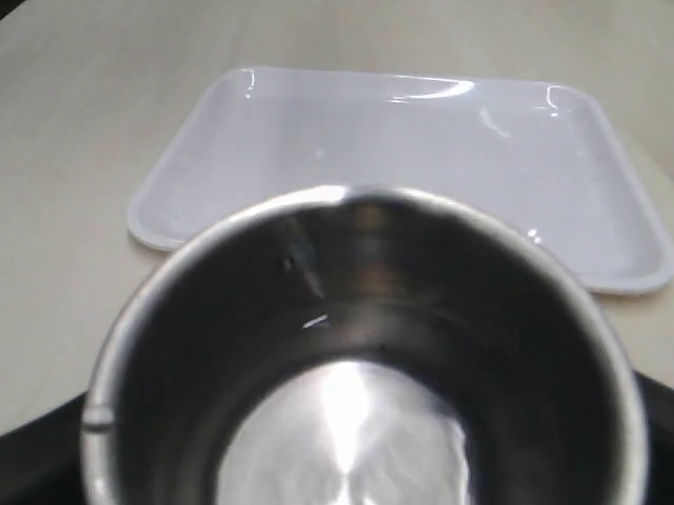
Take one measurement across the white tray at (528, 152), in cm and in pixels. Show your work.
True size ≈ 26.6 cm
Opposite edges: (167, 148), (645, 194)
Size in the image = sqrt((645 - 167)^2 + (194 - 148)^2) = 480 px
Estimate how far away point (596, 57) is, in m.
0.448
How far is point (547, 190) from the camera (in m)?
0.298
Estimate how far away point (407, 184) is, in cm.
30.0
